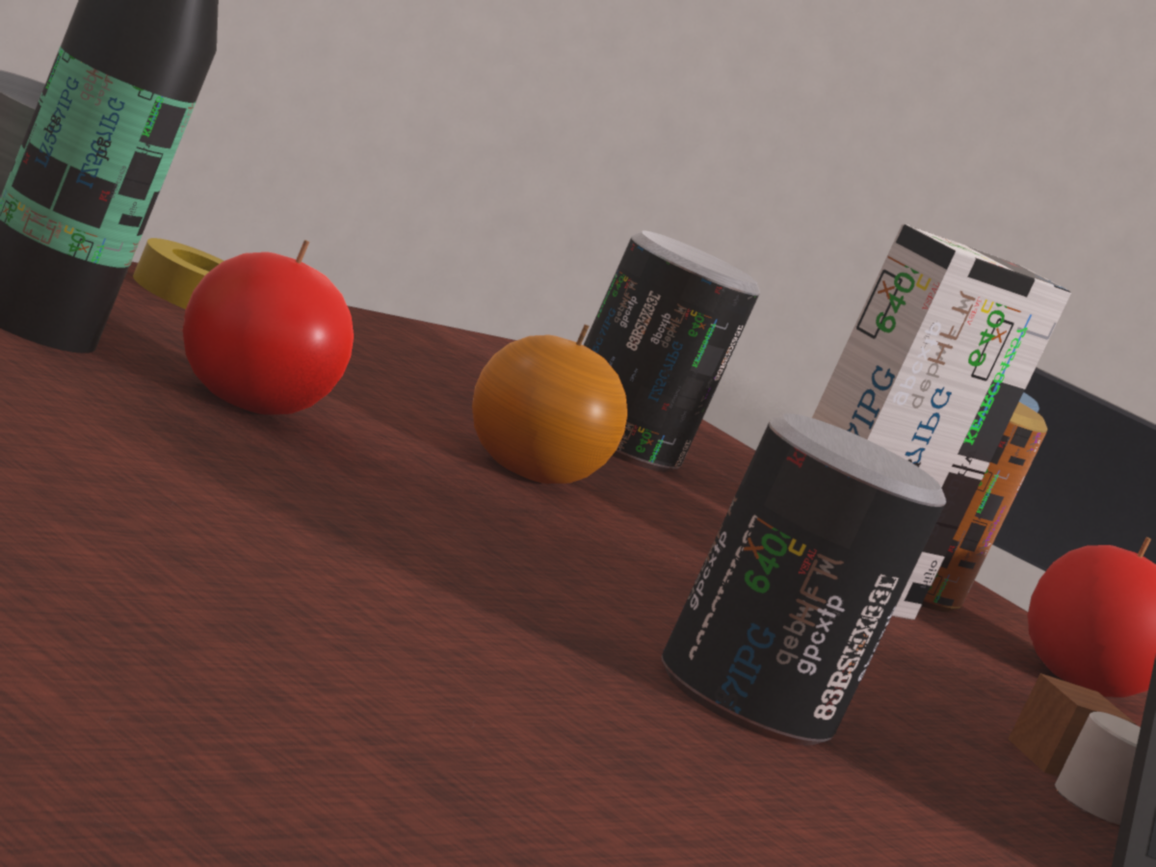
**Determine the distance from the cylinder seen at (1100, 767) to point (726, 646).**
0.6 feet

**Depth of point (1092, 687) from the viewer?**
4.3 feet

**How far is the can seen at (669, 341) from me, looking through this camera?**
4.5 feet

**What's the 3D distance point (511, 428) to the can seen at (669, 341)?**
0.6 feet

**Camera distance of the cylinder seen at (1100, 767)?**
3.6 feet

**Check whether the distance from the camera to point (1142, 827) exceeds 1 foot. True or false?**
True

